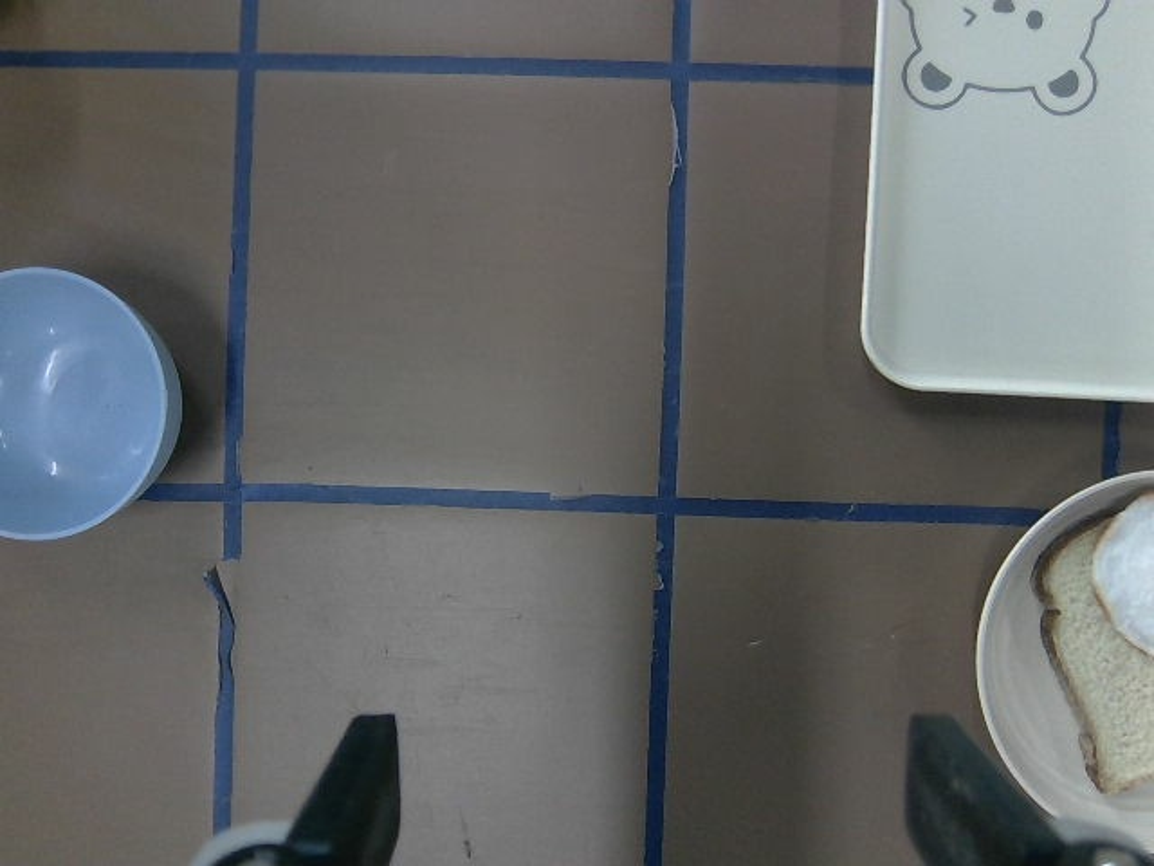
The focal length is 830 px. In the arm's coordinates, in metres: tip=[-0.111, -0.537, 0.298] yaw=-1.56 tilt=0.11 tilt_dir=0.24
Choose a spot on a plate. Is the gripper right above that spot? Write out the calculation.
Plate: pixel (1028, 713)
Going straight down, the gripper lands at: (618, 540)
Error right in the image ~ 0.221 m
Error up in the image ~ -0.094 m
Image right, in the arm's axes = (cos(yaw), sin(yaw)) = (cos(-1.56), sin(-1.56)) = (0.011, -1.000)
Image up, in the arm's axes = (-sin(yaw), cos(yaw)) = (1.000, 0.011)
Move = error right * image right + error up * image up = 0.221 * (0.011, -1.000) + (-0.094) * (1.000, 0.011) = (-0.092, -0.222) m
Target = tip + move = (-0.111, -0.537) + (-0.092, -0.222) = (-0.203, -0.759) m
Length of the move = sqrt((-0.092)**2 + (-0.222)**2) = 0.240 m
Lined up (within 0.02 m)? 0.240 >= 0.02, so no
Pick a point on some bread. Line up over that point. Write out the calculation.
Bread: pixel (1104, 672)
Going straight down, the gripper lands at: (618, 540)
Error right in the image ~ 0.256 m
Error up in the image ~ -0.070 m
Image right, in the arm's axes = (cos(yaw), sin(yaw)) = (cos(-1.56), sin(-1.56)) = (0.011, -1.000)
Image up, in the arm's axes = (-sin(yaw), cos(yaw)) = (1.000, 0.011)
Move = error right * image right + error up * image up = 0.256 * (0.011, -1.000) + (-0.070) * (1.000, 0.011) = (-0.067, -0.257) m
Target = tip + move = (-0.111, -0.537) + (-0.067, -0.257) = (-0.178, -0.794) m
Length of the move = sqrt((-0.067)**2 + (-0.257)**2) = 0.266 m
Already lined up (within 0.02 m)? 0.266 >= 0.02, so no
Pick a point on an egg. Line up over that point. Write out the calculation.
Egg: pixel (1124, 554)
Going straight down, the gripper lands at: (618, 540)
Error right in the image ~ 0.263 m
Error up in the image ~ -0.006 m
Image right, in the arm's axes = (cos(yaw), sin(yaw)) = (cos(-1.56), sin(-1.56)) = (0.011, -1.000)
Image up, in the arm's axes = (-sin(yaw), cos(yaw)) = (1.000, 0.011)
Move = error right * image right + error up * image up = 0.263 * (0.011, -1.000) + (-0.006) * (1.000, 0.011) = (-0.003, -0.263) m
Target = tip + move = (-0.111, -0.537) + (-0.003, -0.263) = (-0.114, -0.800) m
Length of the move = sqrt((-0.003)**2 + (-0.263)**2) = 0.263 m
Already lined up (within 0.02 m)? 0.263 >= 0.02, so no
